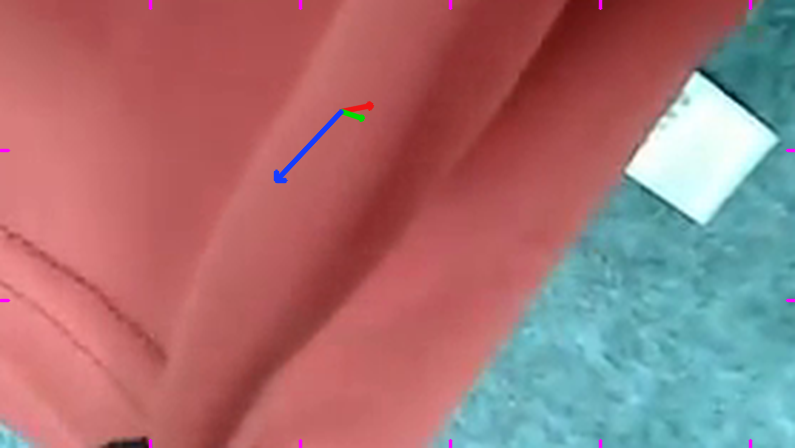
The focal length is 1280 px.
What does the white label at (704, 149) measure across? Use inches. 0.5
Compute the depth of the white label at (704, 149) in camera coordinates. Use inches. 6.4
